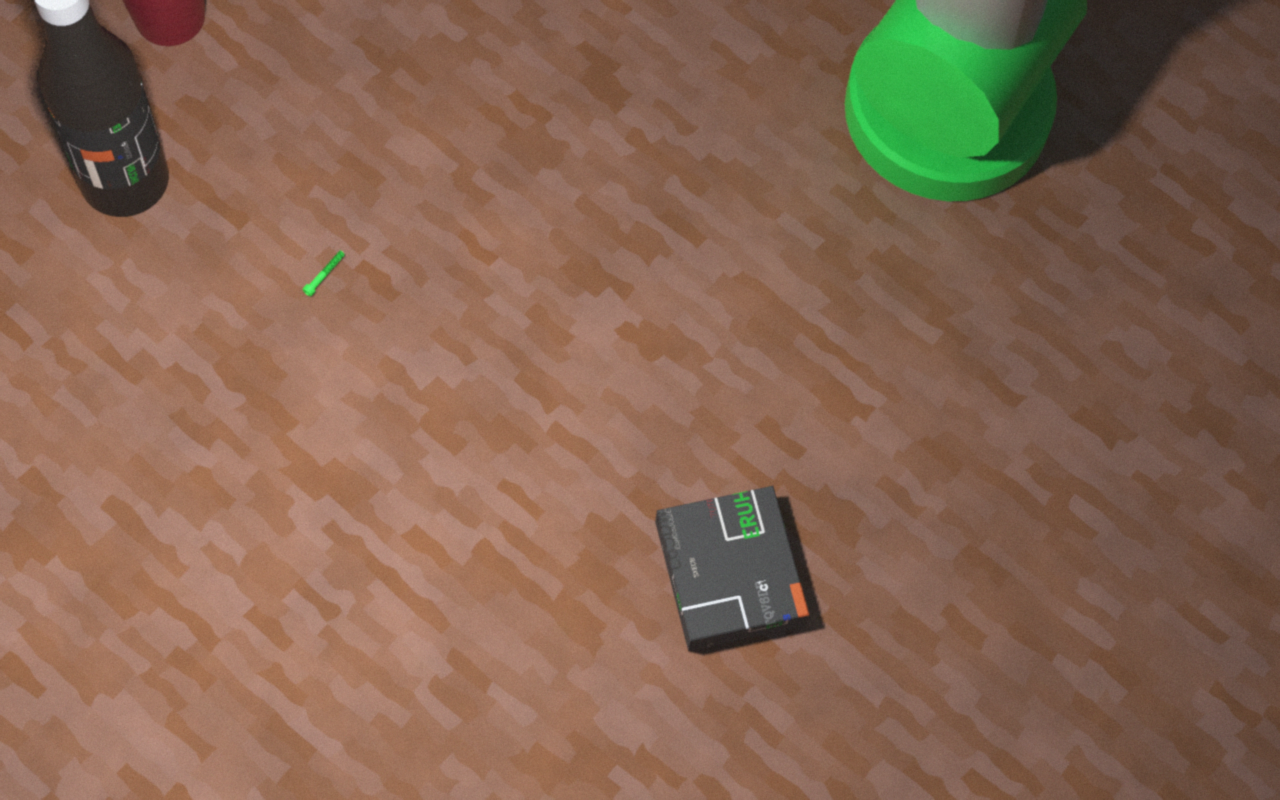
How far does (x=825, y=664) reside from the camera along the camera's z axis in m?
1.433

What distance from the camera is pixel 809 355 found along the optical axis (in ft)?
4.967

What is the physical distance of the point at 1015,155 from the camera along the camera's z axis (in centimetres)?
153.9

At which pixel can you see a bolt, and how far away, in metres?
(322, 274), 1.516 metres

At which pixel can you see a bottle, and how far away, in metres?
(100, 111), 1.408 metres

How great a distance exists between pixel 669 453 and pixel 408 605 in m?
0.194

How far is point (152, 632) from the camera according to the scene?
1.423 meters

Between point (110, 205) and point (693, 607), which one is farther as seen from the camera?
point (110, 205)

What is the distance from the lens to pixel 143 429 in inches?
58.08

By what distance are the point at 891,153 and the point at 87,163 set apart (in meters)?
0.526

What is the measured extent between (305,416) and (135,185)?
0.623 ft

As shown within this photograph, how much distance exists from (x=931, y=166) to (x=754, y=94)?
14.0 centimetres

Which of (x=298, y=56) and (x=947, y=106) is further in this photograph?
(x=298, y=56)

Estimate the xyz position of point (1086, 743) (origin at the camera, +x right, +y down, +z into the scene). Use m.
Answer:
(0.276, 0.212, 1.420)

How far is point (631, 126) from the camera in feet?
5.169

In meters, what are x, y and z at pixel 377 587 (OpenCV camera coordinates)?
(-0.165, 0.118, 1.440)

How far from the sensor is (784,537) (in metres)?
1.439

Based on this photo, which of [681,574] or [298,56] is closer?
[681,574]

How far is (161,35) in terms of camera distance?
1.569 metres
